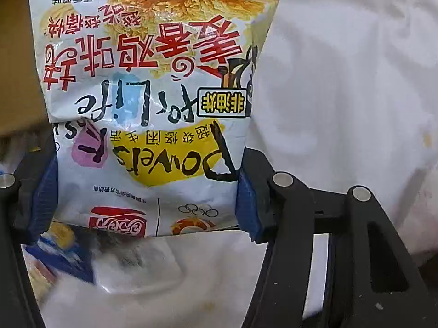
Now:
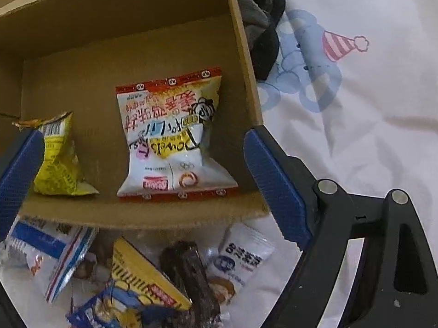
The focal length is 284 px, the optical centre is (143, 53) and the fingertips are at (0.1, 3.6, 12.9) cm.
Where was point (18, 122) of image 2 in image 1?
out of view
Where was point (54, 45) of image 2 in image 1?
out of view
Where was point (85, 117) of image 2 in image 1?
[10, 63]
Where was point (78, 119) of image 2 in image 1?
[6, 66]
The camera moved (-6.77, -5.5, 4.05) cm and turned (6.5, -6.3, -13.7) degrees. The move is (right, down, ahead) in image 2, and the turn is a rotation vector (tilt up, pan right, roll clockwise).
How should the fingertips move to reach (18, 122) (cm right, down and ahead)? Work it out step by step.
Match in image 1: out of view, so can't triangulate
Depth ≈ 32.3 cm
Right of the camera ≈ -15.7 cm
Down from the camera ≈ 8.7 cm
Offset = (right, down, depth) − fingertips = (-15.7, 8.7, 32.3) − (0.1, 3.6, 12.9) = (-15.8, 5.1, 19.4) cm
If I closed now, would that point be between the fingertips? no
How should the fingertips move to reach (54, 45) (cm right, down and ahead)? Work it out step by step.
Match in image 1: out of view, so can't triangulate
Depth ≈ 31.9 cm
Right of the camera ≈ -10.5 cm
Down from the camera ≈ -1.0 cm
Offset = (right, down, depth) − fingertips = (-10.5, -1.0, 31.9) − (0.1, 3.6, 12.9) = (-10.6, -4.6, 19.0) cm
If I closed now, would that point be between the fingertips? no
